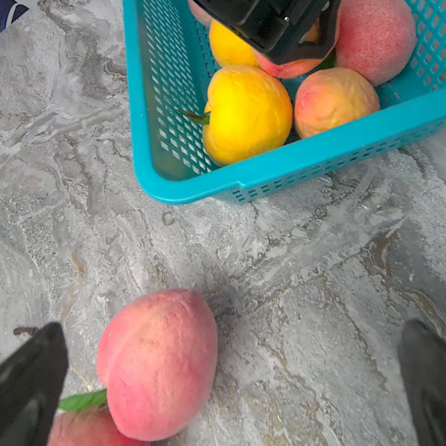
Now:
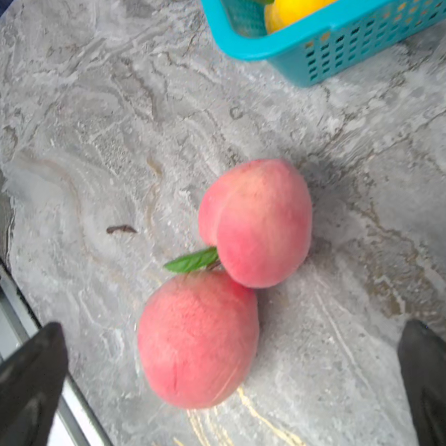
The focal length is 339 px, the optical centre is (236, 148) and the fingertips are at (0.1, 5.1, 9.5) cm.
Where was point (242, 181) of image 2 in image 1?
[144, 320]
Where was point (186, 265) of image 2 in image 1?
[77, 403]
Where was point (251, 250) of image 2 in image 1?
[138, 406]
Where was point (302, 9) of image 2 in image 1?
[233, 140]
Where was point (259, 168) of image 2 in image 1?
[164, 306]
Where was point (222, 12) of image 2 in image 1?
[147, 149]
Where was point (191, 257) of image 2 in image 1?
[84, 396]
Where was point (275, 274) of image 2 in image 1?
[163, 430]
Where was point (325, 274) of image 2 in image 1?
[228, 418]
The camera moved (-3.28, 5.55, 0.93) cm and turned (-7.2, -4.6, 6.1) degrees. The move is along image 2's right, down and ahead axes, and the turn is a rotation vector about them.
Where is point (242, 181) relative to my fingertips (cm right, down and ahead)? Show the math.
Same point in image 1: (144, 320)
Lens distortion: small, but non-square pixels can throw off triangulation
Depth by eye ≈ 20.2 cm
Right of the camera ≈ 0.4 cm
Down from the camera ≈ 1.8 cm
From the fingertips = (right, down, depth) - fingertips = (0.4, 1.8, 20.2) - (0.1, 5.1, 9.5) = (0.3, -3.3, 10.7) cm
Between the fingers? no
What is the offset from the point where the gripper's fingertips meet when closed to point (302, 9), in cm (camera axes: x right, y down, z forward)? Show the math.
Same point in image 1: (233, 140)
Lens distortion: small, but non-square pixels can throw off triangulation
Depth by eye ≈ 24.0 cm
Right of the camera ≈ 4.7 cm
Down from the camera ≈ -9.2 cm
From the fingertips = (right, down, depth) - fingertips = (4.7, -9.2, 24.0) - (0.1, 5.1, 9.5) = (4.6, -14.3, 14.5) cm
Between the fingers? no
